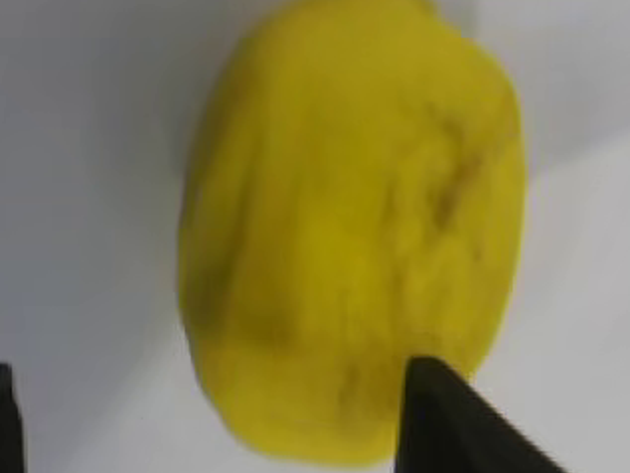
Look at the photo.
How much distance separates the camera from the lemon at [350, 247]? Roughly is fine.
12 cm
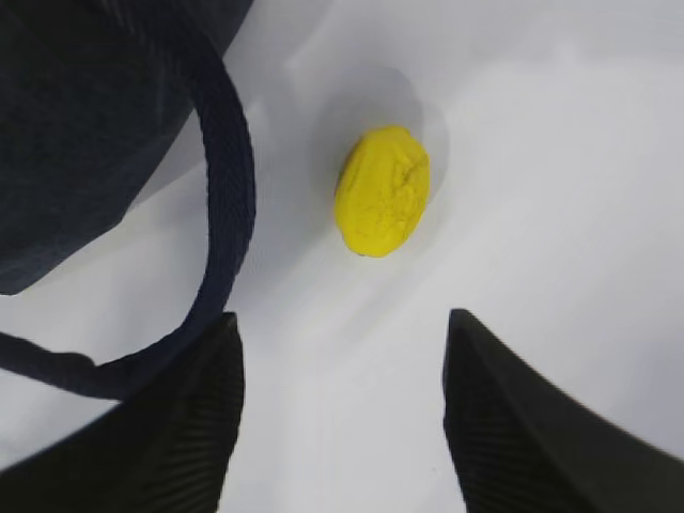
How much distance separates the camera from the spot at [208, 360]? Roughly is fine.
9 cm
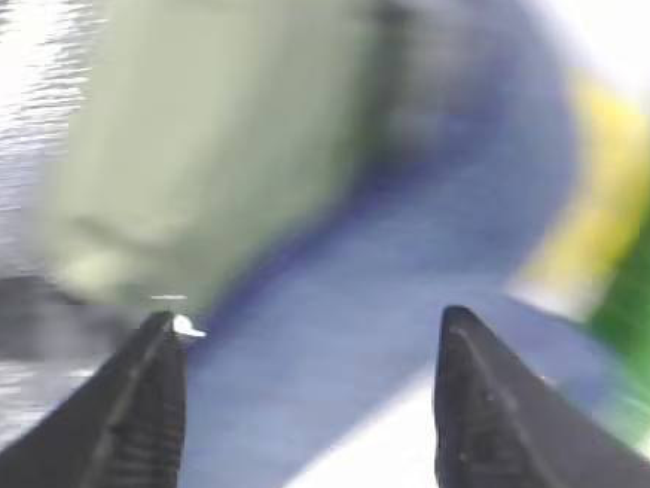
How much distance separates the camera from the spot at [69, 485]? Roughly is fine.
7 cm
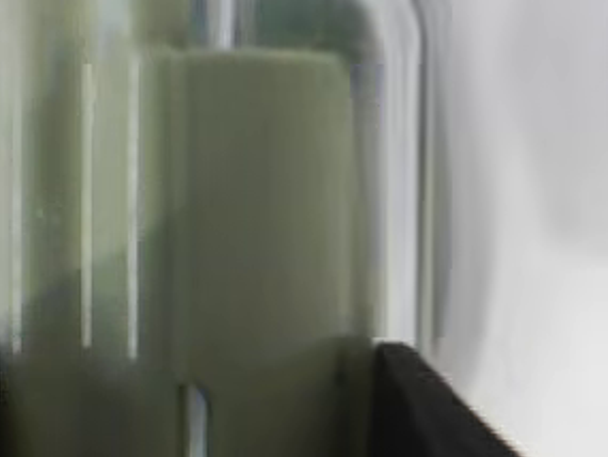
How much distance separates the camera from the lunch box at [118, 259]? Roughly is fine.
10 cm
